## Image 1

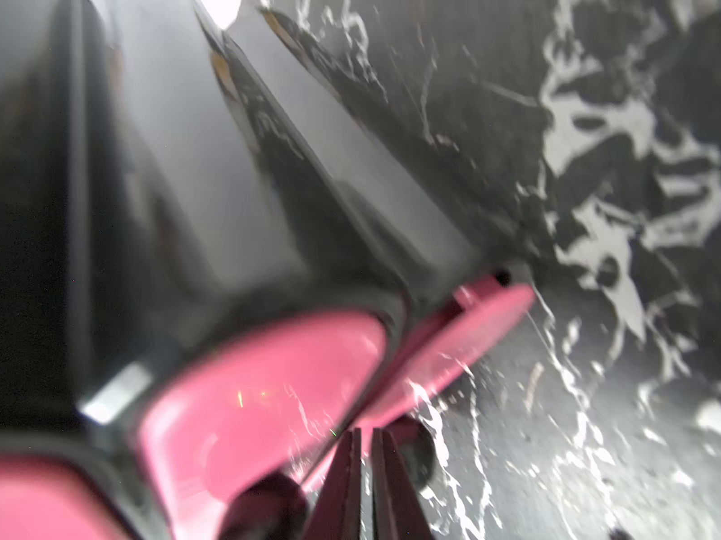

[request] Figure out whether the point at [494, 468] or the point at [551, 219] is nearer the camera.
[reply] The point at [551, 219].
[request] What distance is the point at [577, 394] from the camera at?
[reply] About 101 mm.
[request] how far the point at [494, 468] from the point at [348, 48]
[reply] About 220 mm.
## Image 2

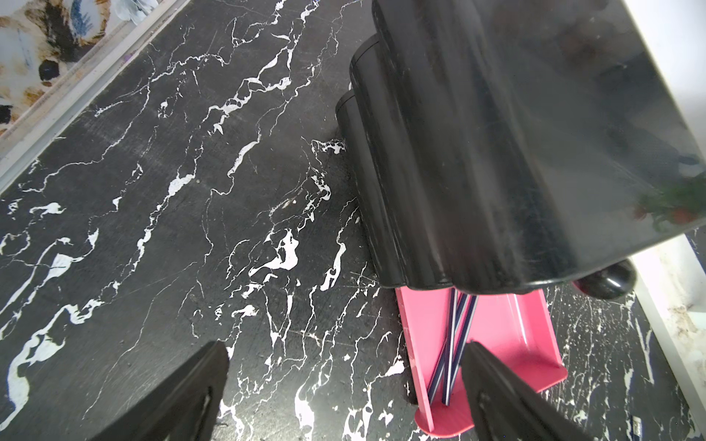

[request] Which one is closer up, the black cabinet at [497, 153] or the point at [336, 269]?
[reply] The black cabinet at [497, 153].
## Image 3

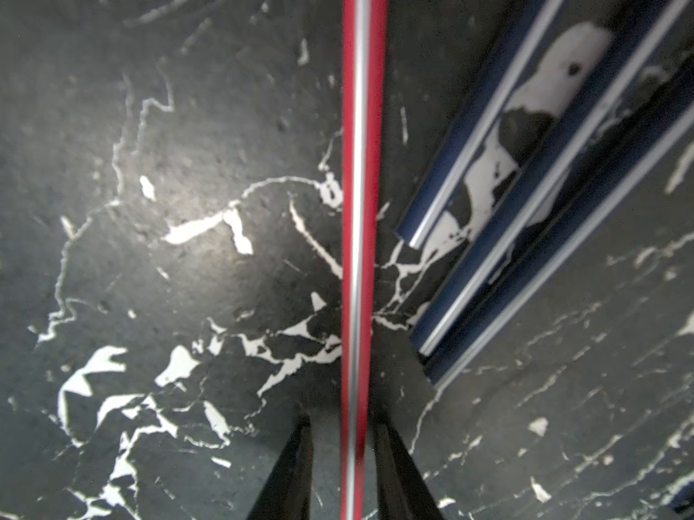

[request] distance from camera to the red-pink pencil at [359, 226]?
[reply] About 66 mm.
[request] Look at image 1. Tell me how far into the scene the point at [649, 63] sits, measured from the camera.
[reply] About 78 mm.
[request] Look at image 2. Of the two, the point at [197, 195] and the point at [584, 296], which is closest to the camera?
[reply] The point at [197, 195].
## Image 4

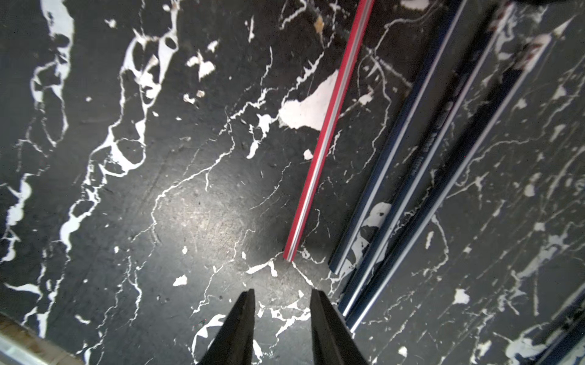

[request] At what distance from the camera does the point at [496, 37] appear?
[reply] About 106 mm.
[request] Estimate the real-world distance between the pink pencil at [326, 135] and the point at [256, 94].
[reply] About 45 mm.
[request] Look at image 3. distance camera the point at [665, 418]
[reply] About 96 mm.
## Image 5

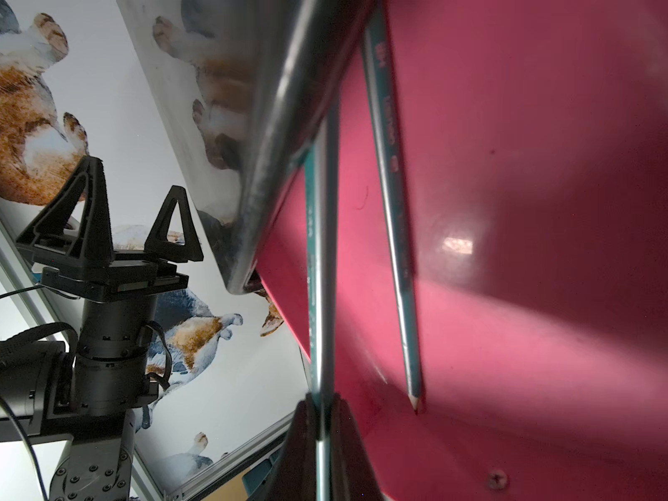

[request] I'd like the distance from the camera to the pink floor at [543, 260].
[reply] About 72 mm.
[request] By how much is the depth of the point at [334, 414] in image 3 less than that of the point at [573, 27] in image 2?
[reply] 57 mm.
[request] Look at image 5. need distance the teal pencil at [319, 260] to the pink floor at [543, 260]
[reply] About 56 mm.
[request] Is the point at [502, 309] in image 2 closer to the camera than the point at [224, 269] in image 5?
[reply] No.
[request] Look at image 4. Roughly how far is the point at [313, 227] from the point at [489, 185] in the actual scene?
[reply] About 109 mm.
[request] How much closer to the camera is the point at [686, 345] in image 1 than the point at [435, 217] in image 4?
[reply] 48 mm.
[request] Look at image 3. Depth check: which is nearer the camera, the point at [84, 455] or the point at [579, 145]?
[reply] The point at [579, 145].
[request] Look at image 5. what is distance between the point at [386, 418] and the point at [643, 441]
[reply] About 111 mm.
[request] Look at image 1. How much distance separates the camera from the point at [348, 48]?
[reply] About 182 mm.
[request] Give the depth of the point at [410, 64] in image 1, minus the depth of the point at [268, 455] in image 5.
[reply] -572 mm.
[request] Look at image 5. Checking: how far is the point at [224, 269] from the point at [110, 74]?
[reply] About 460 mm.
